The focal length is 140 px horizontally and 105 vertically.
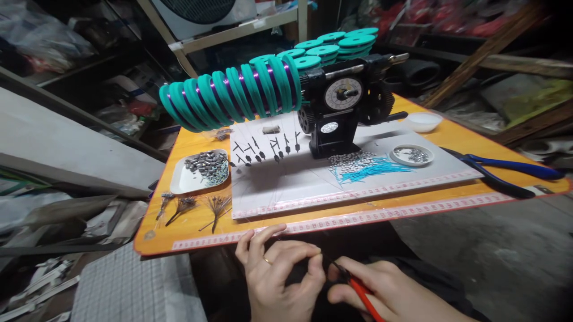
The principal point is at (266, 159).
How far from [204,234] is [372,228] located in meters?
0.337

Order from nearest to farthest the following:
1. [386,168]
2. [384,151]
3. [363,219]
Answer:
[363,219] → [386,168] → [384,151]

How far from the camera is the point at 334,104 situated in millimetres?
193

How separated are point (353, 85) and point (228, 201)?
0.312 metres

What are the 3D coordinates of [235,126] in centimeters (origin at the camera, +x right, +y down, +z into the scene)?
(-9.0, -12.9, 42.1)

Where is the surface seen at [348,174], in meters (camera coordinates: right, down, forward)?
(0.144, 0.034, 0.248)

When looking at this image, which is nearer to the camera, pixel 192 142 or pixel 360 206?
pixel 360 206

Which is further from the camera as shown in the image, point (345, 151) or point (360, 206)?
point (345, 151)

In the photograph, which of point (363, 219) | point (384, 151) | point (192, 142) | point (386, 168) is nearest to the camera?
point (363, 219)

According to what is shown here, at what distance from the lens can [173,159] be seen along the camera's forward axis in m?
0.403

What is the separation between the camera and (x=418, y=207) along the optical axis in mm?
209

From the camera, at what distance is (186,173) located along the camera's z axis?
35.2 cm

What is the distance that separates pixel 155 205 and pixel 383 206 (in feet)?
1.406

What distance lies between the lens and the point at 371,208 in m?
0.221

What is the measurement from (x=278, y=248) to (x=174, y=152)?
1.368 feet

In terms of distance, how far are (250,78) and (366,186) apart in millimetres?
258

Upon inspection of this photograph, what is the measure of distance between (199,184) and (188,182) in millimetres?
32

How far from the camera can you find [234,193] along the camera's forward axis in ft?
0.882

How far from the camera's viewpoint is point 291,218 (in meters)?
0.238

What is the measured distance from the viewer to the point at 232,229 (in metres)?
0.240

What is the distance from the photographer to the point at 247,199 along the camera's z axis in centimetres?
25.5

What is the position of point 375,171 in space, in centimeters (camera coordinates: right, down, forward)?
(18.5, 2.6, 24.1)

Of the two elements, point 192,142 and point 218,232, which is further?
point 192,142
